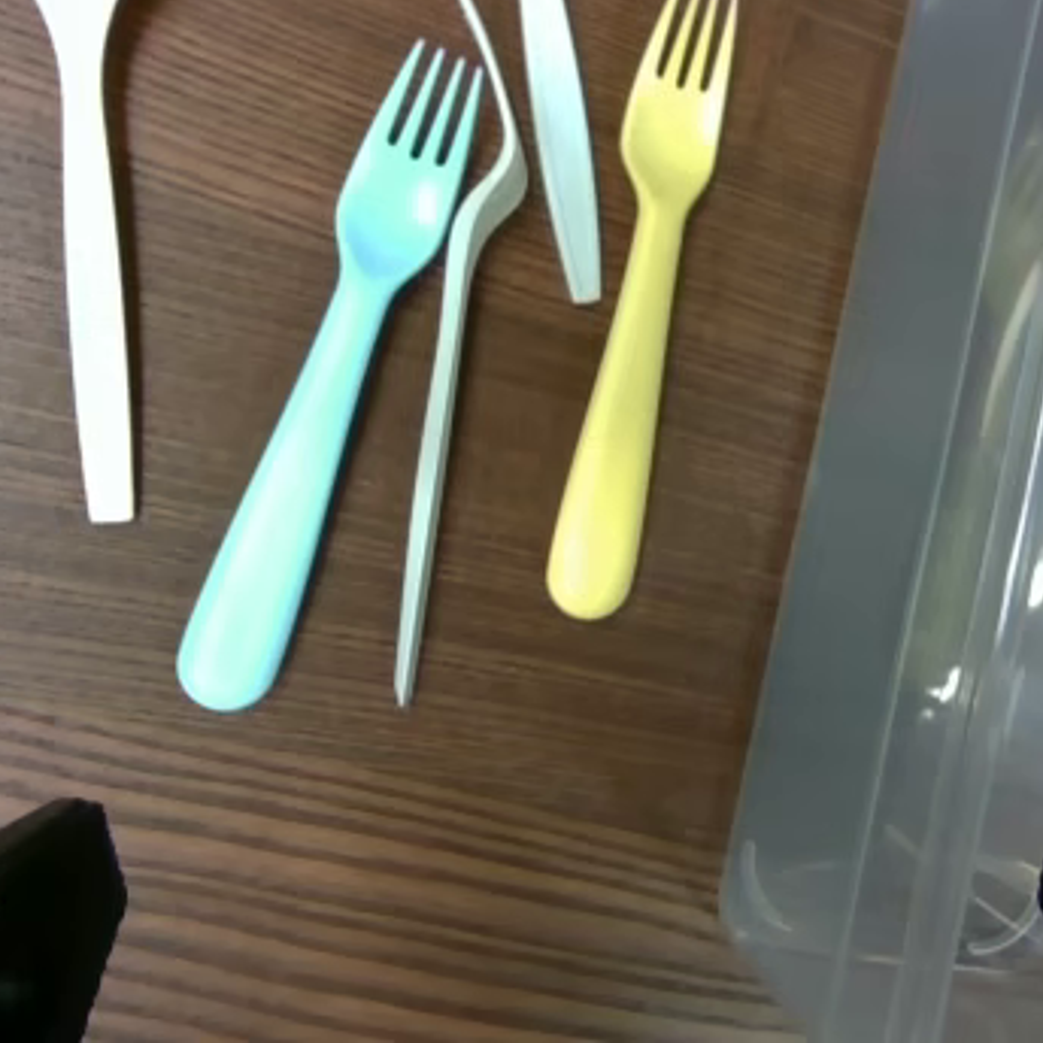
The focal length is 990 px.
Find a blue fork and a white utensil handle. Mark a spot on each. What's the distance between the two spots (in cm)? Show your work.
Blue fork: at (401, 183), depth ≈ 23.1 cm
White utensil handle: at (92, 256), depth ≈ 21.5 cm
Offset across the image ≈ 6.8 cm
Depth offset = 23.1 - 21.5 = 1.6 cm
Total distance = sqrt(offset across the image^2 + depth offset^2) = sqrt(6.8^2 + 1.6^2) = 7.0 cm
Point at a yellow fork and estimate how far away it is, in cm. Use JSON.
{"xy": [671, 122], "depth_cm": 24.9}
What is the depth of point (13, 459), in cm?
21.5
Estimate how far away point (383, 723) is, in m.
0.24
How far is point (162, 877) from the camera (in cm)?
22.4
